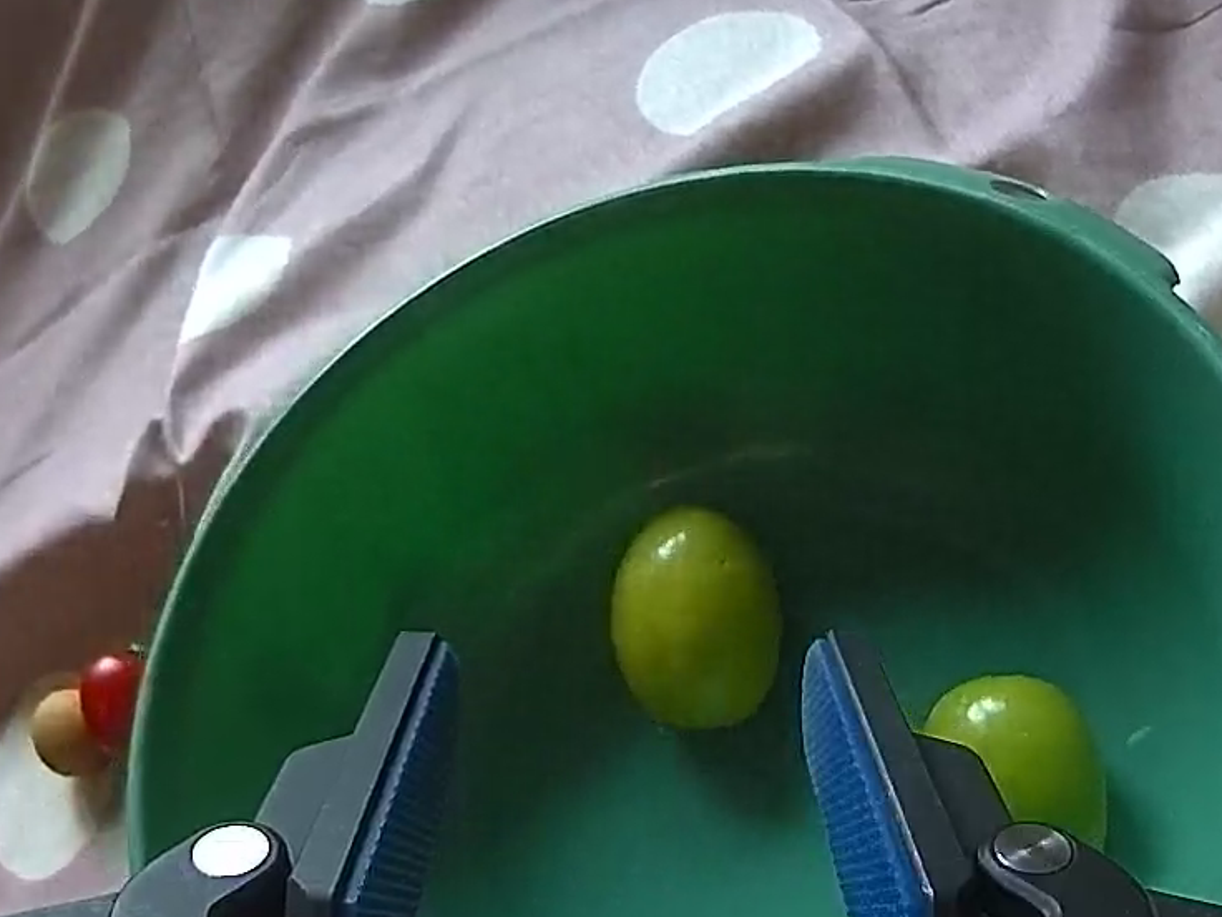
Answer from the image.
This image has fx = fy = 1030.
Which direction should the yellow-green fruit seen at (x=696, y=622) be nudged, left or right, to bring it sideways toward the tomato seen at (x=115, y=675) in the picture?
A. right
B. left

B

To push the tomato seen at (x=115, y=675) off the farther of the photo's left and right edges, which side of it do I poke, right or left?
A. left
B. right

A

